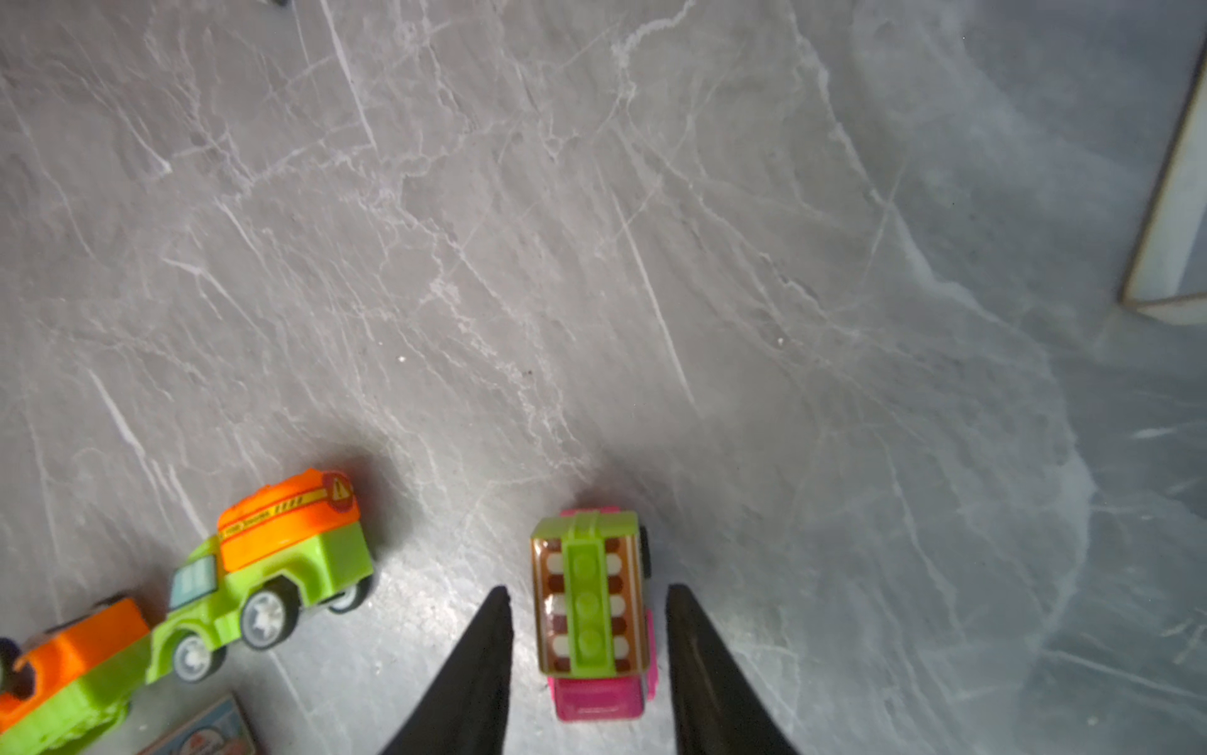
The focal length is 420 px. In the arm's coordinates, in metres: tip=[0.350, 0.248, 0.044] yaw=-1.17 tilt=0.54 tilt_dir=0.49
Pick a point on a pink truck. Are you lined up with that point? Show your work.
Pink truck: pixel (591, 615)
Spot straight below the gripper: (592, 610)
Offset right in the image ≈ 0.000 m
Offset up in the image ≈ 0.000 m
Image right, in the arm's axes = (cos(yaw), sin(yaw)) = (cos(-1.17), sin(-1.17)) = (0.390, -0.921)
Image up, in the arm's axes = (-sin(yaw), cos(yaw)) = (0.921, 0.390)
Move = offset right * image right + offset up * image up = 0.000 * (0.390, -0.921) + 0.000 * (0.921, 0.390) = (0.000, 0.000) m
Goal = tip + move = (0.350, 0.248) + (0.000, 0.000) = (0.350, 0.248) m
Distance to move = sqrt(0.000^2 + 0.000^2) = 0.000 m
Lined up (within 0.02 m)? 0.000 < 0.02, so yes
